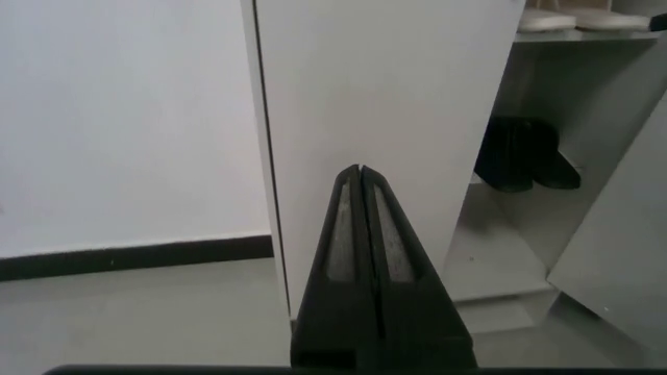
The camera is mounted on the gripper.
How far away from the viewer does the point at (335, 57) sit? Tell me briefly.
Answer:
The estimated depth of the point at (335, 57) from the camera is 304 millimeters.
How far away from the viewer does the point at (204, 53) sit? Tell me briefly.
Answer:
The estimated depth of the point at (204, 53) from the camera is 513 millimeters.
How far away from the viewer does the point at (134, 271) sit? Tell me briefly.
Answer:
The estimated depth of the point at (134, 271) from the camera is 733 millimeters.
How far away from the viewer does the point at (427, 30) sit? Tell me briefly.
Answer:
The estimated depth of the point at (427, 30) from the camera is 304 millimeters.
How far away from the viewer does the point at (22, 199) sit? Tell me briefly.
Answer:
The estimated depth of the point at (22, 199) from the camera is 613 millimeters.
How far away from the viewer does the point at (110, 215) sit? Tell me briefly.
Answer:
The estimated depth of the point at (110, 215) from the camera is 663 millimeters.
